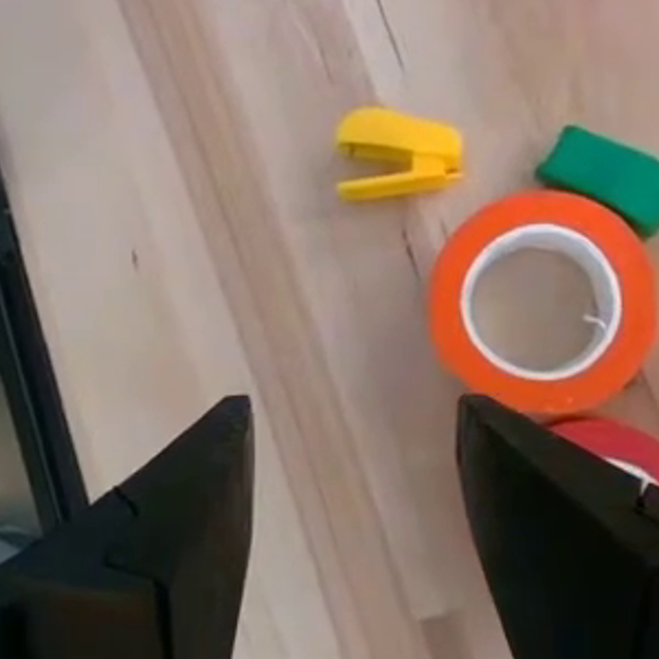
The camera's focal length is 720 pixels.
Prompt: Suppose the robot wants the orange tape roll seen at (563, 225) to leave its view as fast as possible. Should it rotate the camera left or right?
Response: left

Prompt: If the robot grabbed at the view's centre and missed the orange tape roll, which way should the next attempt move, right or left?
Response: right

